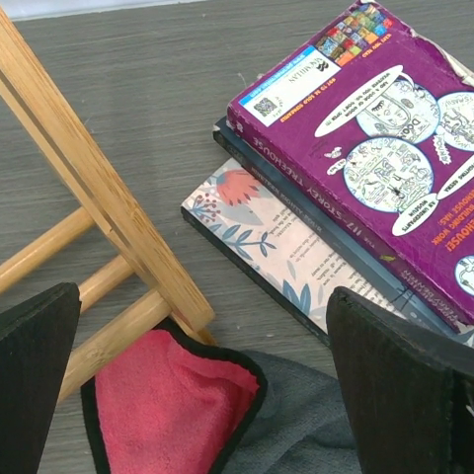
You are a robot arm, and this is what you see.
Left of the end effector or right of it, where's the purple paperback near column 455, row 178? It's right for the purple paperback near column 455, row 178.
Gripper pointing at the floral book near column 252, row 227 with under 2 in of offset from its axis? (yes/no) No
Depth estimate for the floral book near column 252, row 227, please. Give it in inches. The depth is 11.5 in.
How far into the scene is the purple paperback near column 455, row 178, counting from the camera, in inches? Its depth is about 9.7 in.
